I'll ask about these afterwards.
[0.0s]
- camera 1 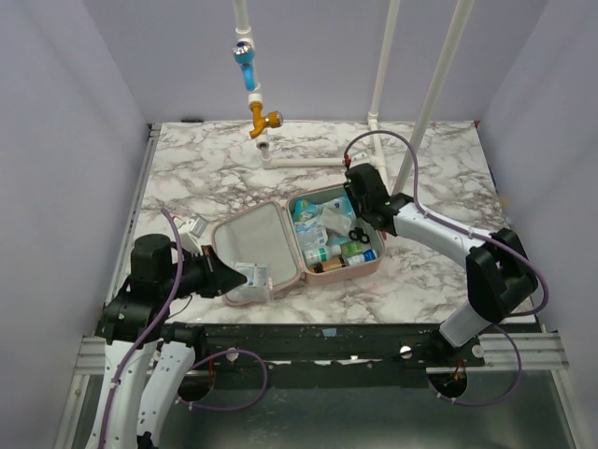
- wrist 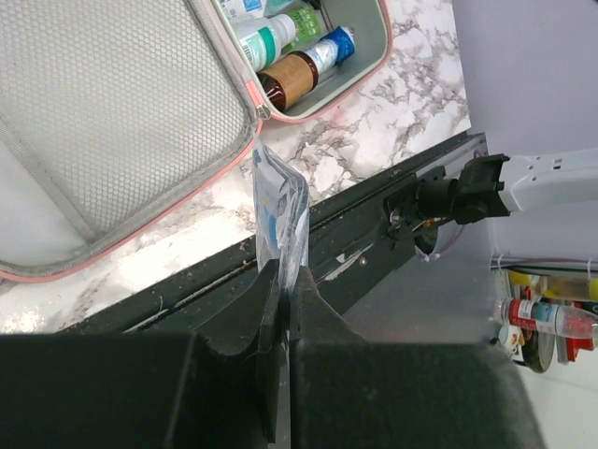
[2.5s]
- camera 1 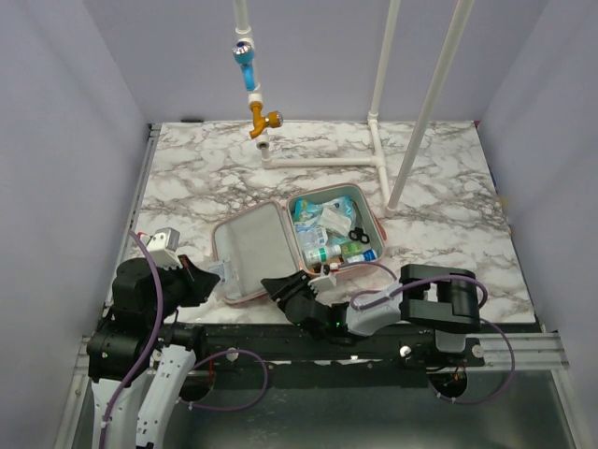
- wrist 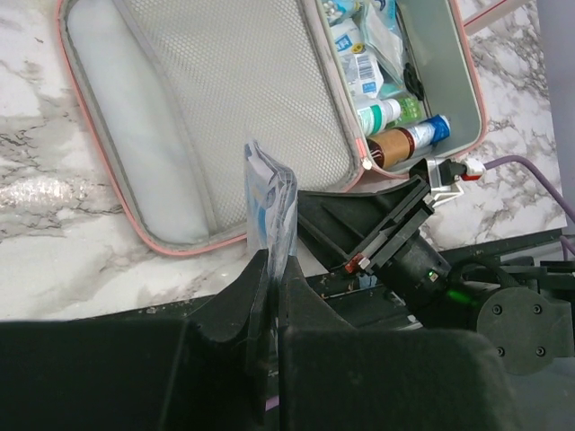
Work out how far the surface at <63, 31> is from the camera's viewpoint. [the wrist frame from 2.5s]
29.7 cm
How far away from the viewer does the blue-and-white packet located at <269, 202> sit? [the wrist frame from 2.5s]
15.4 cm
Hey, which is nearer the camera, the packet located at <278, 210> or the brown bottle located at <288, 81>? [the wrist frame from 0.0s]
the packet
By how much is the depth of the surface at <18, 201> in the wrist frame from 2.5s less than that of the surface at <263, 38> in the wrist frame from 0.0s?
5.7 cm
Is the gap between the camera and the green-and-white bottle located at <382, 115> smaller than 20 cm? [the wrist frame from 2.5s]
no
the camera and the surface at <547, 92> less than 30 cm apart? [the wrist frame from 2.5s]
no
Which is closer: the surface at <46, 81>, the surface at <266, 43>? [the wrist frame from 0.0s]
the surface at <46, 81>
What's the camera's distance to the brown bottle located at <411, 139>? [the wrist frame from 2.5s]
43.9 cm
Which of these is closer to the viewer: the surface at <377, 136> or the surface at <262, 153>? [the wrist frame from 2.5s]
the surface at <262, 153>
